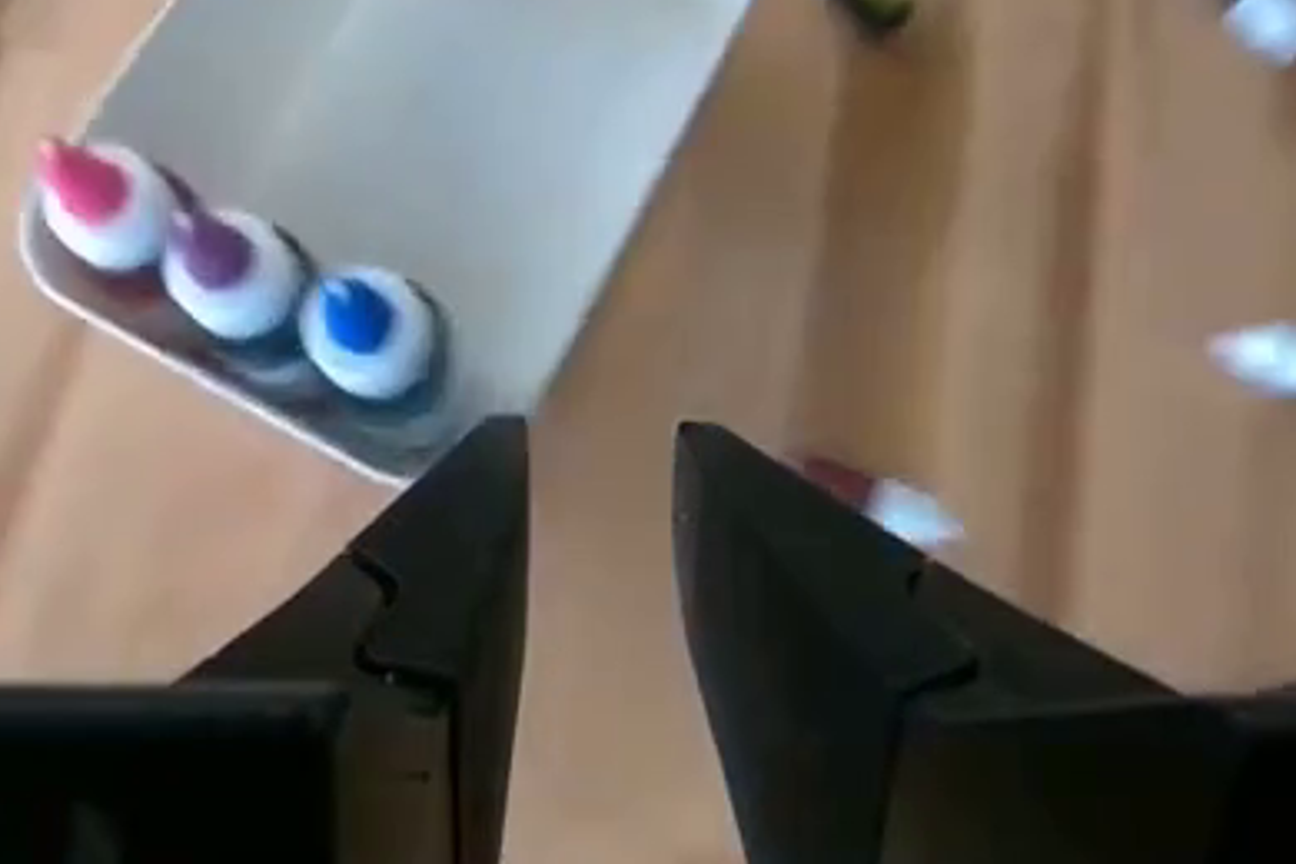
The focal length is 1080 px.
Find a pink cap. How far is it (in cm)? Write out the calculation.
Location: (88, 181)
Opposite edges: (42, 164), (126, 205)
Size in the image = sqrt((126 - 42)^2 + (205 - 164)^2) = 93 px
True size ≈ 2.0 cm
Depth = focal length * true size / size in the image = 1080 * 2.0 / 93 = 23.2 cm
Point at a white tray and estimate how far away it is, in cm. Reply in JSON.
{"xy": [420, 68], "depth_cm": 37.1}
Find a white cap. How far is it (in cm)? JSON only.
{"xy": [1277, 357], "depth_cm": 31.9}
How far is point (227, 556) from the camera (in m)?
0.323
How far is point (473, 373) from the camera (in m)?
0.336
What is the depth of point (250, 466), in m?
0.332
